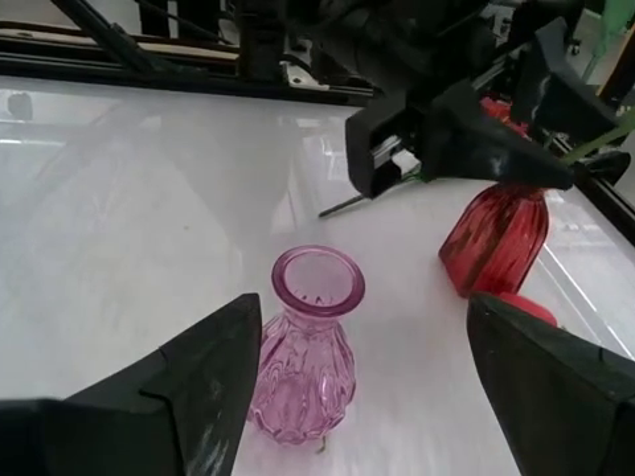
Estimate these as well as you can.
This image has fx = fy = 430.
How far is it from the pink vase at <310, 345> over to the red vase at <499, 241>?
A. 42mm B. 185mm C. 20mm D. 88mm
B
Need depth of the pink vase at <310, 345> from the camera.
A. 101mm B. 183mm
B
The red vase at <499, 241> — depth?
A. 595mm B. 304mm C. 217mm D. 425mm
B
